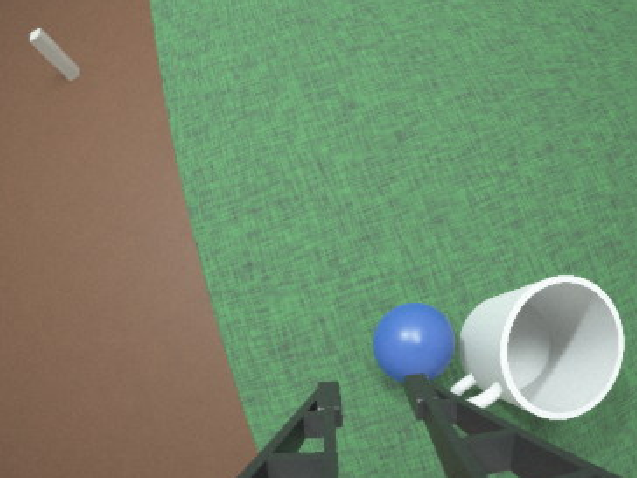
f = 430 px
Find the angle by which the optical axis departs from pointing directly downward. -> 14 deg
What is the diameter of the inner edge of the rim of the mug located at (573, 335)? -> 9 centimetres
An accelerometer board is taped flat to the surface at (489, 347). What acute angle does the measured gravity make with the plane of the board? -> 1 deg
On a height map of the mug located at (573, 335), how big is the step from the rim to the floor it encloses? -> 11 centimetres
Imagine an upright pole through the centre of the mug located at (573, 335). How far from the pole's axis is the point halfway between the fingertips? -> 13 centimetres
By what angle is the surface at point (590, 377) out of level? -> 90 deg
